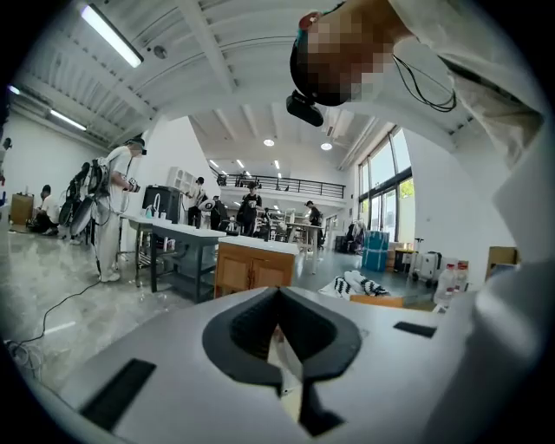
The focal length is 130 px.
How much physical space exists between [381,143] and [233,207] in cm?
780.7

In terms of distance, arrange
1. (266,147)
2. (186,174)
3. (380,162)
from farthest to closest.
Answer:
(266,147) > (380,162) > (186,174)

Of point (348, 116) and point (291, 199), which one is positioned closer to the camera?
point (348, 116)

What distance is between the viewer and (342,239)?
19.110ft

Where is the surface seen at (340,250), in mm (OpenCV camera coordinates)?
(3167, 1425, 5853)

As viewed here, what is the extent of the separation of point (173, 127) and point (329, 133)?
5335 millimetres

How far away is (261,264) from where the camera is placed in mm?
883

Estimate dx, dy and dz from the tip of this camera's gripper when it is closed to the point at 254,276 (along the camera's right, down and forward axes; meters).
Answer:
(-0.152, 0.342, 0.773)

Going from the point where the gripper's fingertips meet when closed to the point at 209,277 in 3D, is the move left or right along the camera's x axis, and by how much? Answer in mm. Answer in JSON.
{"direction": "left", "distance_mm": 774}

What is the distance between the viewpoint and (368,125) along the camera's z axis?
3.474 metres

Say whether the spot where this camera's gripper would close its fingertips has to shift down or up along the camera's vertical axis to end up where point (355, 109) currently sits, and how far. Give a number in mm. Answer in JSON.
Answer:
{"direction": "up", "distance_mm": 1575}

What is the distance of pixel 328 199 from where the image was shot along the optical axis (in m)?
6.493

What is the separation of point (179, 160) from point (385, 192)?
6781mm

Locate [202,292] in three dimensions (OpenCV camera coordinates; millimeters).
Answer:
(-686, 685, 1059)

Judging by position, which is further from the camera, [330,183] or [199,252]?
[330,183]

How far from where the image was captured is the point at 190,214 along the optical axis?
10.637 feet

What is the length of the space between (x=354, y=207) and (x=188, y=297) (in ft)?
21.634

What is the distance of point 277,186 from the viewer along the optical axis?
6.734 meters

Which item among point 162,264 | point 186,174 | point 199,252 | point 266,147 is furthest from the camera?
point 266,147

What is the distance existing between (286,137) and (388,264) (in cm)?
651.5

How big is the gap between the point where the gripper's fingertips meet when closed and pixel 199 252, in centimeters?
109.6

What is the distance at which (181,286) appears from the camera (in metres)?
1.104

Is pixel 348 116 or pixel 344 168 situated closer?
pixel 348 116

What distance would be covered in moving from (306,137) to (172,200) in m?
6.109

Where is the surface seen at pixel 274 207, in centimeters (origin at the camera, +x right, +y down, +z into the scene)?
(-2.1, -73.0, 721.6)

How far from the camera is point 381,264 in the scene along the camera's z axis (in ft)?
7.675

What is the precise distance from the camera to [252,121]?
5035 millimetres
